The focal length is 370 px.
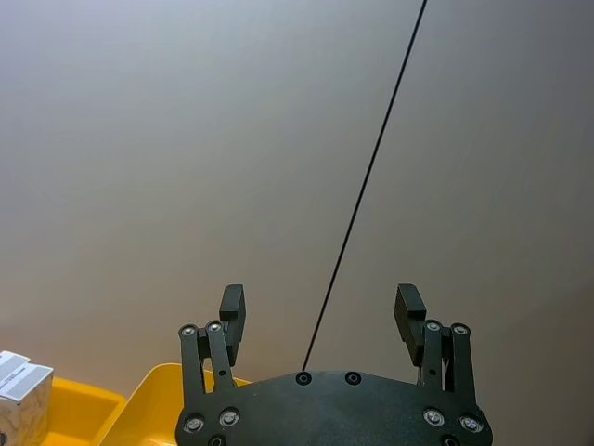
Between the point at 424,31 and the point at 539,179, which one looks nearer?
the point at 424,31

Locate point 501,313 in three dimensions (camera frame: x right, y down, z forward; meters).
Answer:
(0.285, 0.127, 0.508)

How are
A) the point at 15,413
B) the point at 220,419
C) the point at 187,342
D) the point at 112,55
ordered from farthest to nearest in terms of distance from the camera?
the point at 112,55
the point at 15,413
the point at 187,342
the point at 220,419

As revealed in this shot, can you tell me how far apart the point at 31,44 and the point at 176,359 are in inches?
17.93

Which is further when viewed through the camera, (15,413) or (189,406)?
(15,413)

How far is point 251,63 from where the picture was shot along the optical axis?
45.4 cm

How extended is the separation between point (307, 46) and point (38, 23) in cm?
33.5

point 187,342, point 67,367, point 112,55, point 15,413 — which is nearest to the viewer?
point 187,342

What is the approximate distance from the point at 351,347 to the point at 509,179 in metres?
0.312

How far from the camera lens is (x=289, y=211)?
1.596ft

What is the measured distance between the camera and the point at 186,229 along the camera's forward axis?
492 millimetres

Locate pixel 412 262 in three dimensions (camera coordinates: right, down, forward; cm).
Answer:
(15.5, 5.4, 49.7)

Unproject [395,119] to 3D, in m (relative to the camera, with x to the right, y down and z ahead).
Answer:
(0.124, -0.132, 0.464)

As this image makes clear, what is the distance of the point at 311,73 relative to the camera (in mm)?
455

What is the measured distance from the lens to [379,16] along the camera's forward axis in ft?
1.452

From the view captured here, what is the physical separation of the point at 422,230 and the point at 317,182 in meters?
0.155

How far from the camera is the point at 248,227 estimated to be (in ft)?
1.610

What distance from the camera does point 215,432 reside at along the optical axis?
10.7 centimetres

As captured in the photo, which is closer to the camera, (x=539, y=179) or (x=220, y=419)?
(x=220, y=419)

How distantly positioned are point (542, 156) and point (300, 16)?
35.7 centimetres

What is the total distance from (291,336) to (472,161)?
13.42 inches

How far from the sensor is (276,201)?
0.484 meters

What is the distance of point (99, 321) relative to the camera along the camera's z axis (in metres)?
0.516
